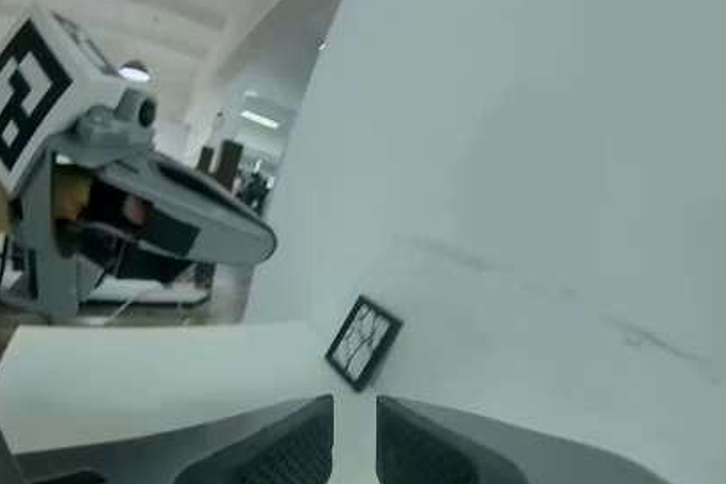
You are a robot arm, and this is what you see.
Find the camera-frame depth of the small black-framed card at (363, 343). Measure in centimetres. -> 47.6
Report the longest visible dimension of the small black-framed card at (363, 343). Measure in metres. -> 0.147
